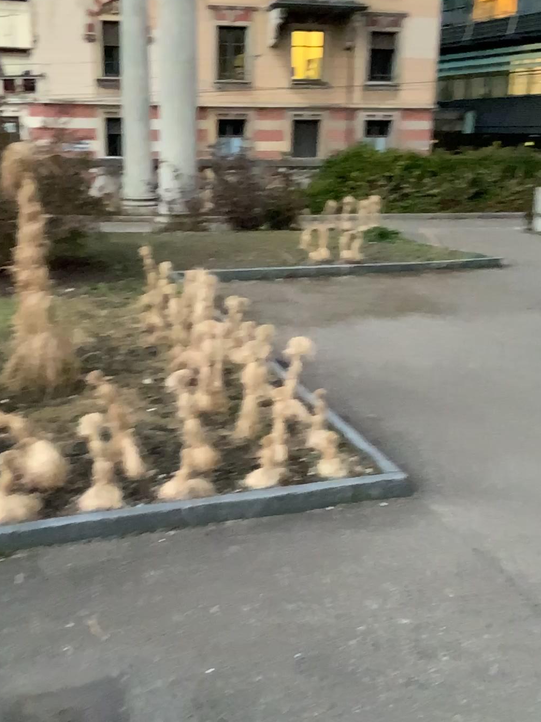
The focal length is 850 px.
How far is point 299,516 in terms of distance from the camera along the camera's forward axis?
11.3 ft

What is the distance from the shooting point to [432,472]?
3839mm

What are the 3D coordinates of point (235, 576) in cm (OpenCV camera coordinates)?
(-12, 75, 298)

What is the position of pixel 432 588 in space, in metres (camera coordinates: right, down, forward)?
(0.54, 0.76, 2.87)

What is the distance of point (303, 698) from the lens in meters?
2.33

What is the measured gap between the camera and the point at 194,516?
3.38m

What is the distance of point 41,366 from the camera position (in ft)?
15.0

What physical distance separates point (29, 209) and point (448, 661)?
124 inches

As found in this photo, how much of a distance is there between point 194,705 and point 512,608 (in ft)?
3.53

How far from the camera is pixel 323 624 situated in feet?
8.78

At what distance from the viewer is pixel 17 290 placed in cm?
455

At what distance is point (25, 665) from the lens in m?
2.47

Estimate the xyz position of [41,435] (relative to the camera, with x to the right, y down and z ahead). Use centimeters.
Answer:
(-92, 30, 342)

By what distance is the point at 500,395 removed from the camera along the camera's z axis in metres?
4.82

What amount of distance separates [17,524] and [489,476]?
6.57ft
